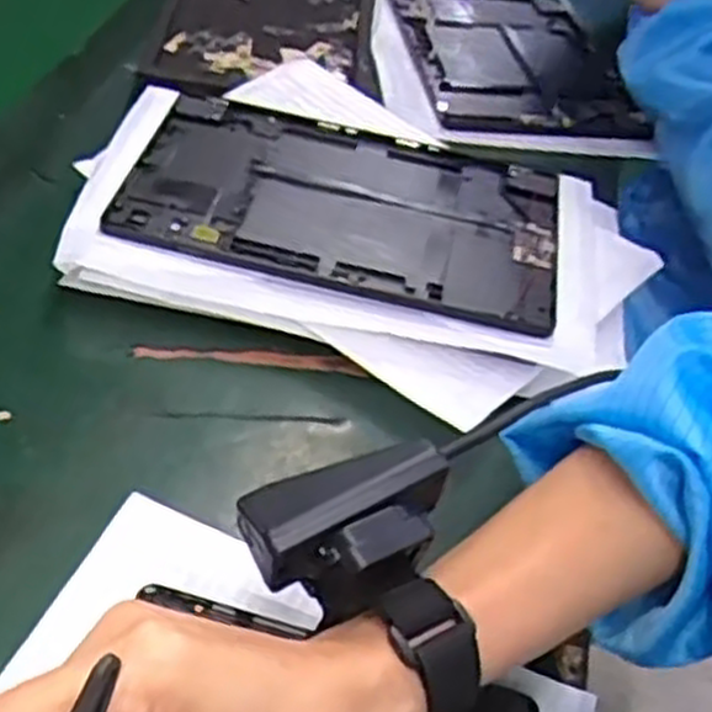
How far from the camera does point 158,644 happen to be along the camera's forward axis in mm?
239

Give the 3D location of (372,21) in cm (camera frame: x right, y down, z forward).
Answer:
(1.0, -25.7, 76.1)

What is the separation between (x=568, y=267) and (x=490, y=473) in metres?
0.141

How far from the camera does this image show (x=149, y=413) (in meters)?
0.428

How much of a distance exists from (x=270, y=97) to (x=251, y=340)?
20.3 centimetres

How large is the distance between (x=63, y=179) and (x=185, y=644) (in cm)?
38.1

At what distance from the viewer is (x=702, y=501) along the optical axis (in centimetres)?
31.4

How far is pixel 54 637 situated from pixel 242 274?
0.216m

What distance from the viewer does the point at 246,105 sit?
0.593 metres

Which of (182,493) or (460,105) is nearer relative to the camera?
(182,493)

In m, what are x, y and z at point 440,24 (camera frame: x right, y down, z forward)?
(0.067, -0.272, 0.818)

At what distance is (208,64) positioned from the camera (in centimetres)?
66.7

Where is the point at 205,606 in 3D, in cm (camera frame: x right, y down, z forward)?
(-5.8, 9.6, 34.9)

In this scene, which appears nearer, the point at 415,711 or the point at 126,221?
the point at 415,711

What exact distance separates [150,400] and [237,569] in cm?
11.1

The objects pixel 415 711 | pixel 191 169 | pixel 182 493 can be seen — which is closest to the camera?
pixel 415 711

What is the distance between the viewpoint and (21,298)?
18.66 inches

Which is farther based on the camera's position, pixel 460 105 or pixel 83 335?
pixel 460 105

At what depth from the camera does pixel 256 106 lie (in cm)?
59.5

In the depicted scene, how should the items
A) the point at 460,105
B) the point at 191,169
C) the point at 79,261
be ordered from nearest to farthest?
1. the point at 79,261
2. the point at 191,169
3. the point at 460,105

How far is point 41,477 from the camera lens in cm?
38.8

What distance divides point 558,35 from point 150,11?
0.340 m

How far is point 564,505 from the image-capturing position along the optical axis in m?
0.332
